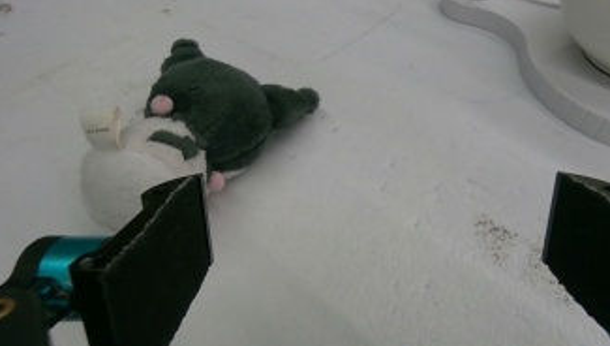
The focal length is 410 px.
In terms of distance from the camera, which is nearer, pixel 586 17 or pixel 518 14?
pixel 586 17

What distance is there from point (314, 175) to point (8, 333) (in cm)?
17.0

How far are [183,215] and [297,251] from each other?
0.335 ft

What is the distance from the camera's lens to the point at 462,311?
15.9 cm

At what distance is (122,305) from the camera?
67 millimetres

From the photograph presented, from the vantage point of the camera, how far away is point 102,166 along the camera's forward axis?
6.51 inches

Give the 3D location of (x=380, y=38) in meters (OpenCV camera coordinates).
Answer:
(0.059, -0.106, 0.318)

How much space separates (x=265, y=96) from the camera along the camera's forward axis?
221 millimetres

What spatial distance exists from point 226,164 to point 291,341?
0.088m

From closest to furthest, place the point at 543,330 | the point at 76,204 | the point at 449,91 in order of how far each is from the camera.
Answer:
1. the point at 543,330
2. the point at 76,204
3. the point at 449,91

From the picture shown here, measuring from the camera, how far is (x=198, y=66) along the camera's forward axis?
0.673 ft

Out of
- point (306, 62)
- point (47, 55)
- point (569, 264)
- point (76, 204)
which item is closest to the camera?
point (569, 264)

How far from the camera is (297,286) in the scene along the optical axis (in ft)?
0.573

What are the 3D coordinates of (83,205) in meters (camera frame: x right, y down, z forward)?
(-0.112, 0.017, 0.215)

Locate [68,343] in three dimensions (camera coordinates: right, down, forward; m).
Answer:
(-0.094, 0.068, 0.167)

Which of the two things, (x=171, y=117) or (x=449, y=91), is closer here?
(x=171, y=117)

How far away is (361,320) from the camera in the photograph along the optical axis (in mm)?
162

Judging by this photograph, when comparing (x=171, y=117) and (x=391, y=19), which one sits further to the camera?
(x=391, y=19)

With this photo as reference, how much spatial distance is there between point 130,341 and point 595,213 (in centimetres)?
9.1

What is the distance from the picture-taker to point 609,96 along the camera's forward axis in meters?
0.234

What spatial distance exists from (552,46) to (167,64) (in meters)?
0.256

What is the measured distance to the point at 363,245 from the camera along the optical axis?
0.184 metres

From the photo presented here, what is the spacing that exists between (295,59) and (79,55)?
16.7 cm
